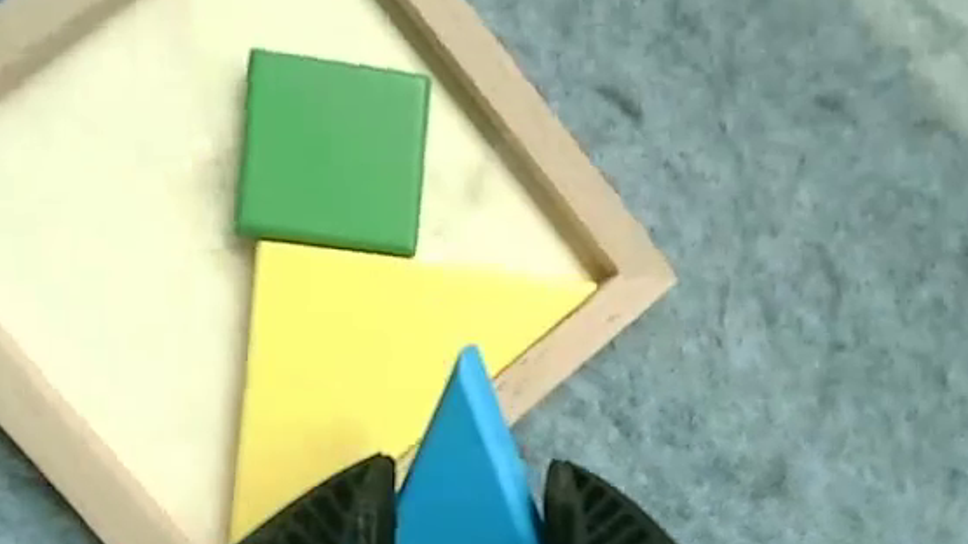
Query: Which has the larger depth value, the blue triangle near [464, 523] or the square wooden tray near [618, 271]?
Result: Of the blue triangle near [464, 523] and the square wooden tray near [618, 271], the one sitting further away is the square wooden tray.
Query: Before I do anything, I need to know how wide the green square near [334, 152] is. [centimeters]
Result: In reality, the green square near [334, 152] is 3cm wide.
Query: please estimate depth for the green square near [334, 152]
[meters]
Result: Measured from the camera, the green square near [334, 152] is 0.15m away.
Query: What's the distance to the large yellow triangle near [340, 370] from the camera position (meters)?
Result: Relative to the camera, the large yellow triangle near [340, 370] sits at a depth of 0.15m.
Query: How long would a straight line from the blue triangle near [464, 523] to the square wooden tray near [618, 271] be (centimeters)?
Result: The blue triangle near [464, 523] and the square wooden tray near [618, 271] are 7cm apart.
